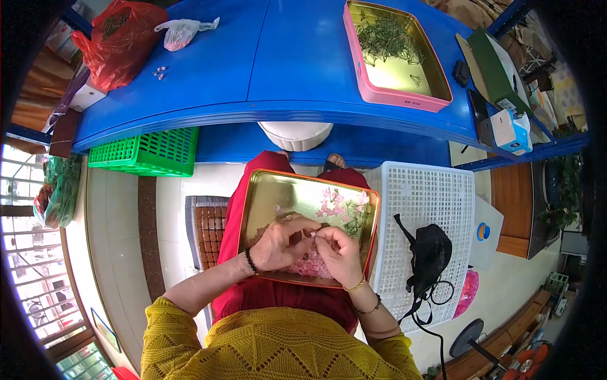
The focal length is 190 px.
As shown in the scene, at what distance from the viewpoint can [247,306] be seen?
30.2 cm

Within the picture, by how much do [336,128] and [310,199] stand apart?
54.4 cm

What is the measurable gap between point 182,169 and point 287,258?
2.482 ft

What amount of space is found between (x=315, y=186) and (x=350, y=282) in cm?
19.3

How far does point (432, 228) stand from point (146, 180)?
1.48m

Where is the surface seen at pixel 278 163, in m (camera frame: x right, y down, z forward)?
(-0.046, -0.063, 0.438)

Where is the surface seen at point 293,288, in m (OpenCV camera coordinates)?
(-0.010, 0.185, 0.337)

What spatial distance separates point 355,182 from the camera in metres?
0.47

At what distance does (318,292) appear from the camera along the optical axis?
1.148 feet

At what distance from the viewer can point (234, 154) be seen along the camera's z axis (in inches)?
36.29

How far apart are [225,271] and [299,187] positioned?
210mm

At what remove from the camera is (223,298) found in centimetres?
36.4

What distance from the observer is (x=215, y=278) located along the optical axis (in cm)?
26.3

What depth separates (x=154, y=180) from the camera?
38.38 inches

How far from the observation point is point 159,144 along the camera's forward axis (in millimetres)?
589

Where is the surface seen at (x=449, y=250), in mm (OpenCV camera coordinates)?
(468, 185, 446)

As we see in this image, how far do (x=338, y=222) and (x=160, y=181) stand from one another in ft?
3.69

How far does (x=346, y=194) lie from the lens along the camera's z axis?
0.39 metres
